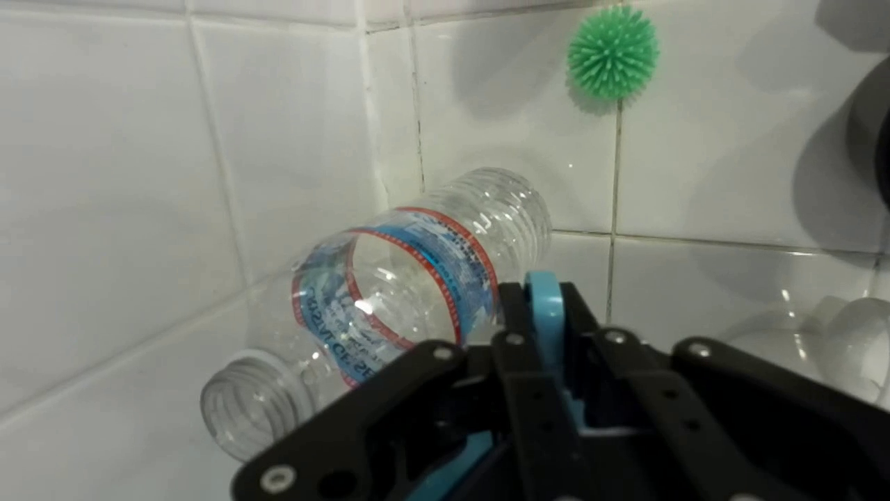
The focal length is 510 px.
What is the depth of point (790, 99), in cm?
21.8
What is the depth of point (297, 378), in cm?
14.1
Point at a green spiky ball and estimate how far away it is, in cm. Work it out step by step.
Position in the image: (612, 53)
Opposite edges: (579, 31), (652, 74)
Apparent span = √((652 − 579)² + (74 − 31)²) = 85 px
Physical span ≈ 3.6 cm
Distance = focal length × physical span / apparent span = 510 × 3.6 / 85 = 21.6 cm
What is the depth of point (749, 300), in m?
0.251
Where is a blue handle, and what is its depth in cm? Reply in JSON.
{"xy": [548, 312], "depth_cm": 15.1}
